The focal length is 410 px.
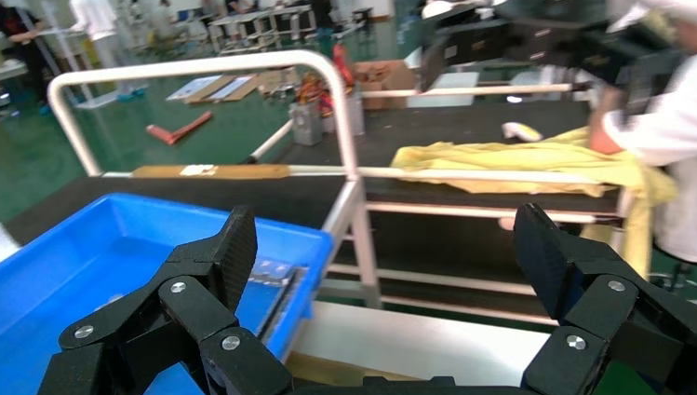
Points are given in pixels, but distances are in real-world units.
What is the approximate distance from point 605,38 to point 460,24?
0.090m

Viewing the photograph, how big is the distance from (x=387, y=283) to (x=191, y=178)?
0.722 metres

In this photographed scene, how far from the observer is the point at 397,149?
1377 millimetres

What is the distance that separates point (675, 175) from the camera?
41.14 inches

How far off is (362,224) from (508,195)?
45.1 centimetres

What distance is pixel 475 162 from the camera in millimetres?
1099

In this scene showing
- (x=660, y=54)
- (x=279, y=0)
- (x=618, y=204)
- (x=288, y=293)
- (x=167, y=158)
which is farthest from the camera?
(x=279, y=0)

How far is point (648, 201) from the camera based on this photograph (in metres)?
0.881

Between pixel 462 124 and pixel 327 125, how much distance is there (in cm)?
50.9

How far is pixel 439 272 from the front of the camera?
134.6 cm

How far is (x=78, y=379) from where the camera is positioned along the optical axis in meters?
0.082

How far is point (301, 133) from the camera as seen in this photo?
1.517 meters

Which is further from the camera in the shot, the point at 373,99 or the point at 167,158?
the point at 167,158

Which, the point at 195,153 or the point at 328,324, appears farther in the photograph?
the point at 195,153

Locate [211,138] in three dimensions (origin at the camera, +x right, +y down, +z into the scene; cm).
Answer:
(-144.2, -62.4, 431.0)

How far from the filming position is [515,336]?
2.293 feet

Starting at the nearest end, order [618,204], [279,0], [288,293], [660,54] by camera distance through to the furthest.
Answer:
[660,54]
[288,293]
[618,204]
[279,0]

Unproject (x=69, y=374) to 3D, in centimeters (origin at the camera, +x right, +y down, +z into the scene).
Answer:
(-5.6, 3.6, 8.3)

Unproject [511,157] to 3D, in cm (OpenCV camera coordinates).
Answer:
(43.7, -10.6, 107.3)

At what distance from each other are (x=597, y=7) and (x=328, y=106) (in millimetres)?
1289

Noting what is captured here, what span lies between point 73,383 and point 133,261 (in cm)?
54.5

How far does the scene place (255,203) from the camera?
2.418 ft

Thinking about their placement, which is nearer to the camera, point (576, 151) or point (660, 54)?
point (660, 54)
